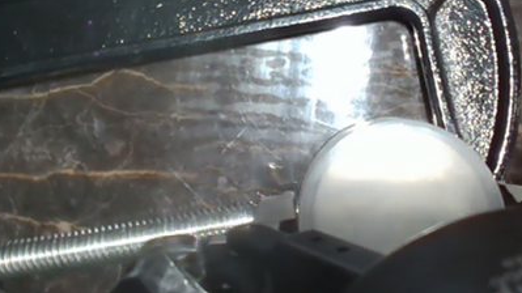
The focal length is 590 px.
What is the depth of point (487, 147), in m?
0.254
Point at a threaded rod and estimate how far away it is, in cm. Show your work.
Position in the image: (104, 245)
Edges: (96, 228), (101, 264)
Span in the image = sqrt((101 - 96)^2 + (264 - 228)^2) = 36 px
Actual span ≈ 1.5 cm
Depth = focal length * actual span / span in the image = 590 * 1.5 / 36 = 24.6 cm
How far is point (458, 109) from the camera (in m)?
0.258
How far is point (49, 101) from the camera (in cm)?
27.9
